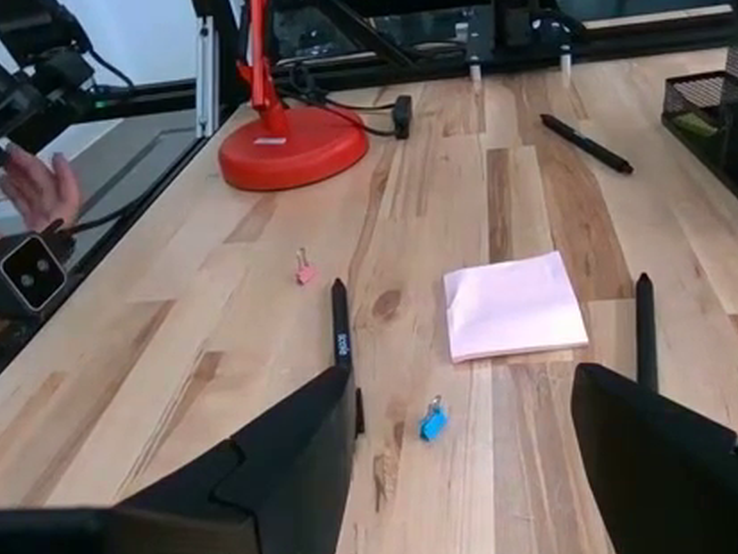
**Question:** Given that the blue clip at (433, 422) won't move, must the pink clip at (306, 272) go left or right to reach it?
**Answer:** Right.

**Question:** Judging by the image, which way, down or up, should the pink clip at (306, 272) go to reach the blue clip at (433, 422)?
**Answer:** Down.

